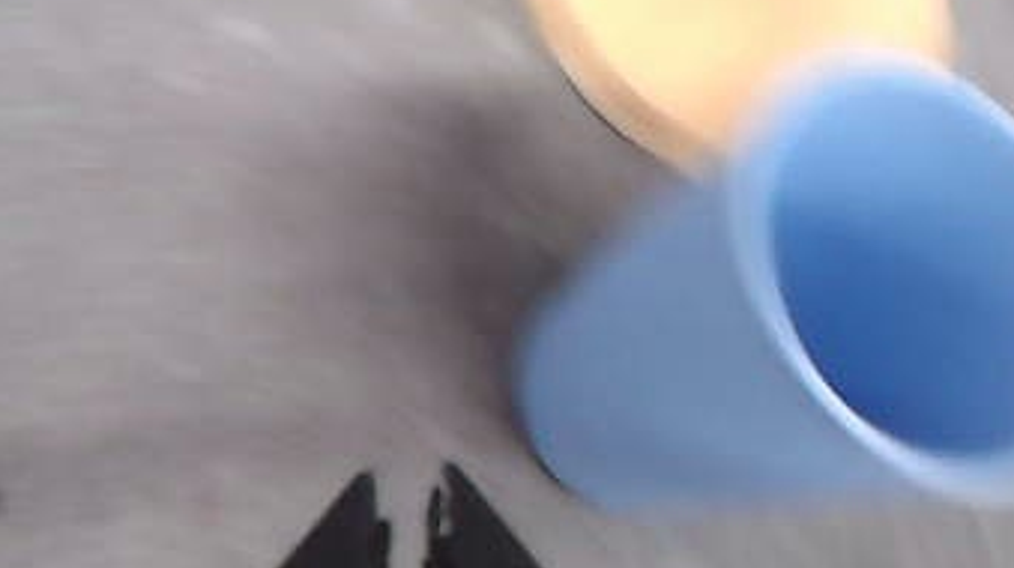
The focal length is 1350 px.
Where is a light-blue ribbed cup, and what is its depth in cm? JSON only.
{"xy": [868, 312], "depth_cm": 30.8}
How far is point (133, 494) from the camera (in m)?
0.280
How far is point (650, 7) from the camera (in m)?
0.376
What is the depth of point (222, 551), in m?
0.283
